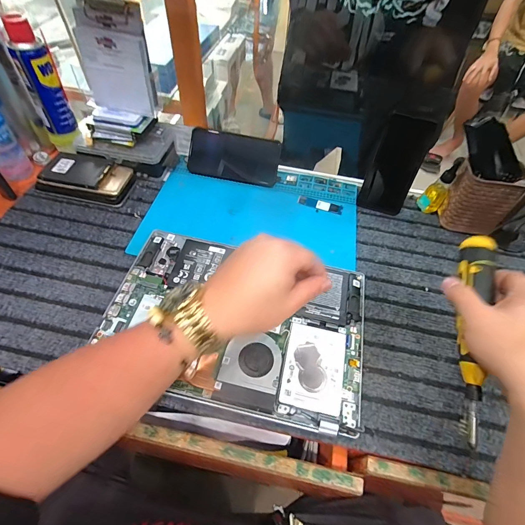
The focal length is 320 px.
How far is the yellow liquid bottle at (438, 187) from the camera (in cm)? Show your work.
Edges: (463, 158), (419, 210)
Real size ≈ 11.4 cm
Size in pixels = √((463 - 419)² + (210 - 158)²) = 68 px
Distance = focal length × real size / size in pixels = 320 × 11.4 / 68 = 53.6 cm
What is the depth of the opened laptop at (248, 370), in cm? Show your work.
Edges: (88, 340), (360, 397)
Real size ≈ 36.0 cm
Size in pixels = √((360 - 88)² + (397 - 340)²) = 278 px
Distance = focal length × real size / size in pixels = 320 × 36.0 / 278 = 41.4 cm
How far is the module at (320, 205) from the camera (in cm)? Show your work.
Edges: (298, 200), (341, 211)
Real size ≈ 8.0 cm
Size in pixels = √((341 - 298)² + (211 - 200)²) = 44 px
Distance = focal length × real size / size in pixels = 320 × 8.0 / 44 = 58.2 cm
